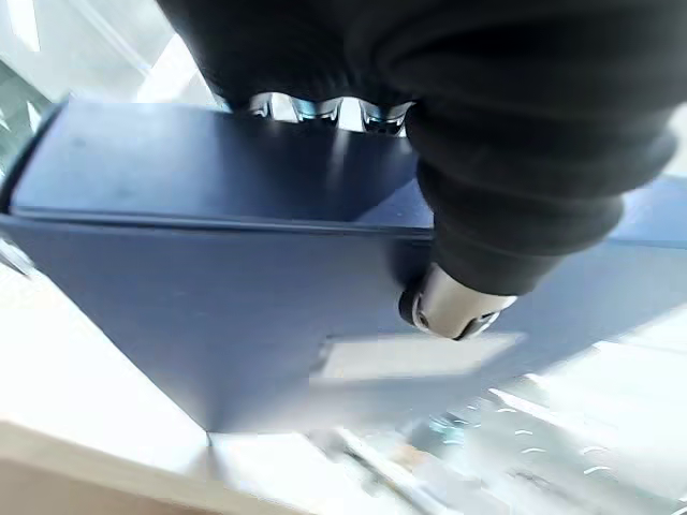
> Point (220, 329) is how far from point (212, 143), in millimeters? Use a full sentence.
The distance separating point (212, 143) and point (220, 329) is roughly 70 millimeters.
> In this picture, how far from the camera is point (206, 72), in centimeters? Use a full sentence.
Along the camera's viewing axis, point (206, 72) is 8.8 centimeters out.
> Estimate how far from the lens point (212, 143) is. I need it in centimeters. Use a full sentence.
Point (212, 143) lies at roughly 9.9 centimeters from the camera.
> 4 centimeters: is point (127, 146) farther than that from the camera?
Yep
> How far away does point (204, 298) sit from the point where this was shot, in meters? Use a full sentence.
The camera sees point (204, 298) at a depth of 0.113 meters.
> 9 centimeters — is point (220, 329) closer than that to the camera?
Nope
